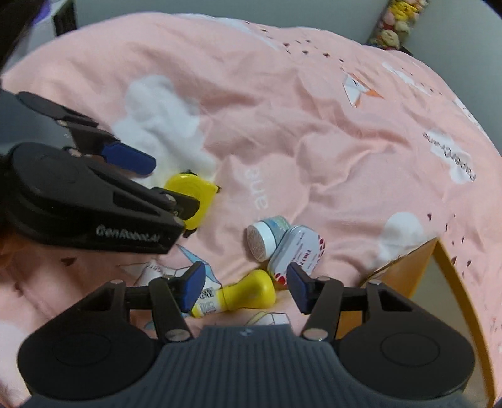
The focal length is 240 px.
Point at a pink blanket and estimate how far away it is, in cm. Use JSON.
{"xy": [344, 138], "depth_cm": 30.0}
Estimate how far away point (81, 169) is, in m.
0.08
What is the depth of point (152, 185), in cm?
21.4
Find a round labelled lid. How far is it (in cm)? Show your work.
Pixel: (262, 244)
Endpoints: (253, 224), (268, 258)
Apparent span = sqrt((268 - 253)^2 + (258 - 224)^2) = 37 px
True span: about 3.6 cm
Distance = focal length * true span / apparent span = 240 * 3.6 / 37 = 23.4 cm
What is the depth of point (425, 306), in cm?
19.3
